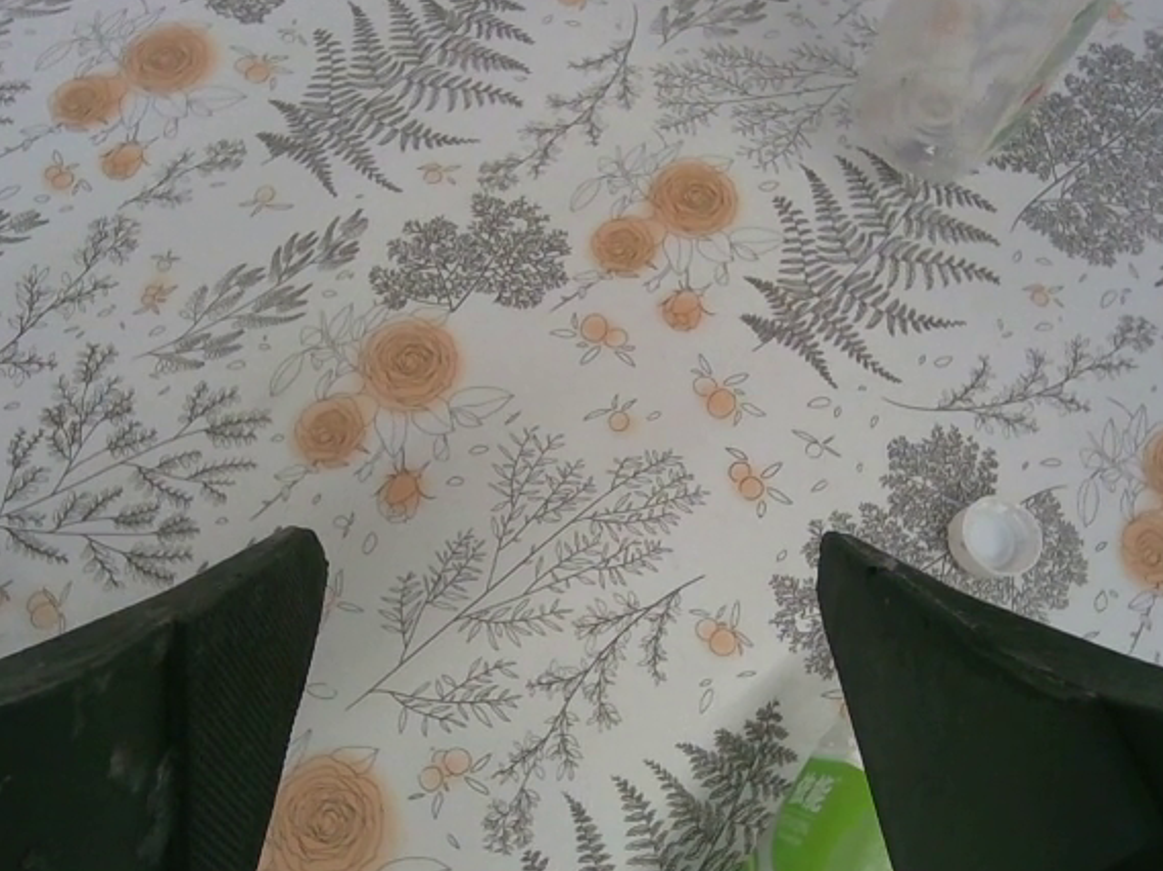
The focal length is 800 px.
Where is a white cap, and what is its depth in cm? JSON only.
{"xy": [998, 540], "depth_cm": 30.7}
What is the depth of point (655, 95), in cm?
37.7
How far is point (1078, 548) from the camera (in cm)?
31.6
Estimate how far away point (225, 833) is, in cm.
10.9
